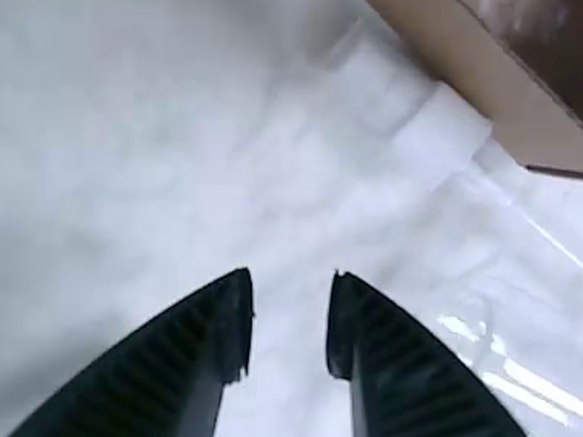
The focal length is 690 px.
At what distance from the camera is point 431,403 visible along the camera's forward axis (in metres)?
0.10

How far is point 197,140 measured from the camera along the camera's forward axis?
0.640ft

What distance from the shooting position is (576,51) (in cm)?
22.1

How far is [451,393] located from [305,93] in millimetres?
116

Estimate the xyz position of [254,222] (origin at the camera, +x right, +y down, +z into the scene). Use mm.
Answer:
(-11, 1, 198)

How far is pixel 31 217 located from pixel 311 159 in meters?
0.08

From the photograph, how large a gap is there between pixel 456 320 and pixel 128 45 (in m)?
0.12

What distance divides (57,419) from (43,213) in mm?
102

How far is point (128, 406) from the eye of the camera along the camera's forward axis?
101 mm

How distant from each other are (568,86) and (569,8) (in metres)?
0.02

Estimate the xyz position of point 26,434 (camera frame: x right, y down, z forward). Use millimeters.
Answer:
(-36, 29, 95)

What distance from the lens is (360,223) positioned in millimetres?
202

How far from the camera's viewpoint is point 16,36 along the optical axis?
0.19m

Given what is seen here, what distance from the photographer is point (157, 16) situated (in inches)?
7.64

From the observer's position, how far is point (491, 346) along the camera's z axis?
210 millimetres

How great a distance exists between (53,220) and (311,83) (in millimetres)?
82

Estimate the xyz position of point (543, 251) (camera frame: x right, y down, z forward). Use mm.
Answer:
(77, 10, 212)

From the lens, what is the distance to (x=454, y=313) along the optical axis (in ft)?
0.68
